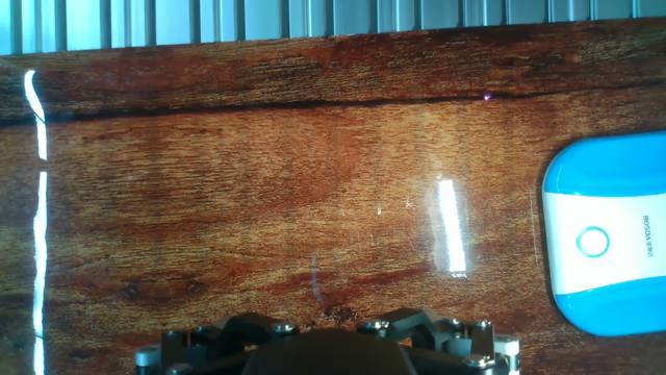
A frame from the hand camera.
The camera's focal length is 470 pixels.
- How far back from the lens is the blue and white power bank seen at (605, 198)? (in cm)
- About 39.2cm from the camera.
